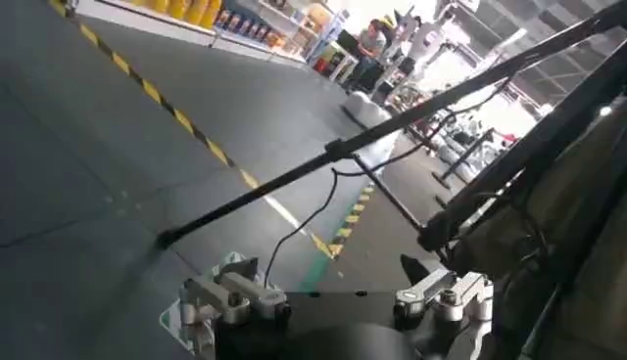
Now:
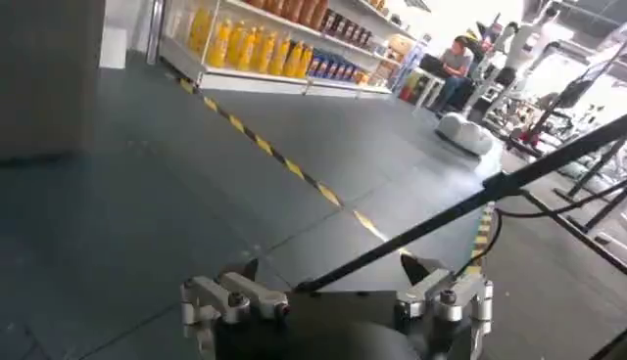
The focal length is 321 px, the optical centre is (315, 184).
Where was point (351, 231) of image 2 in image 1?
[234, 190]
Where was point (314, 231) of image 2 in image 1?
[194, 186]
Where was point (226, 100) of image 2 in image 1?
[111, 34]
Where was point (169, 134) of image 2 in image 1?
[25, 60]
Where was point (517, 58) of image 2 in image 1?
[417, 50]
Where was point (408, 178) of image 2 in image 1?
[304, 147]
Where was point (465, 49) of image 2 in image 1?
[379, 33]
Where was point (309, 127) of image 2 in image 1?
[209, 82]
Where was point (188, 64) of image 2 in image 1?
out of view
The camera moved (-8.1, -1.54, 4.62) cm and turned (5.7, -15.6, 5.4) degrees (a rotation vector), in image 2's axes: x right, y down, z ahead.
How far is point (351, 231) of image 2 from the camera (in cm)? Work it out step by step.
Same point in image 1: (234, 190)
Lens distortion: small
With the camera's turn undone = (234, 190) rotated by (-5.7, 15.6, -5.4) degrees = (325, 225)
Shift in x = 325 − 351 = -26 px
Pixels from centre = 325 − 315 = 10 px
Depth = (focal length × move right − pixels from centre × move ahead) ÷ shift = (321 × (-8.1) − 10 × 4.62) ÷ (-26) = (-2600.1 − 46.2) ÷ (-26) = -2646.3 ÷ (-26) = 101.8 cm
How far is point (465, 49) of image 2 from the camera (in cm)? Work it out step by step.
Same point in image 1: (379, 33)
Lens distortion: small
With the camera's turn undone = (379, 33) rotated by (-5.7, 15.6, -5.4) degrees = (458, 49)
Shift in x = 458 − 465 = -7 px, too small to triangulate
Depth ≈ 384.4 cm
